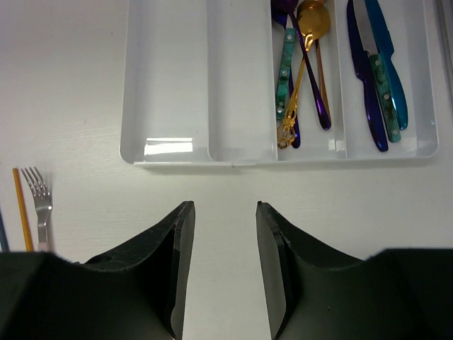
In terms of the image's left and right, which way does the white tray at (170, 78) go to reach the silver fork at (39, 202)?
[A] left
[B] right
A
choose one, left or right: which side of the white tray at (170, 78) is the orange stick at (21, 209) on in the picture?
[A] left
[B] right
A
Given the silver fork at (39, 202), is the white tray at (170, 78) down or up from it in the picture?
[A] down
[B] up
B
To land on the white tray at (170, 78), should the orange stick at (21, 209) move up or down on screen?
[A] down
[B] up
B
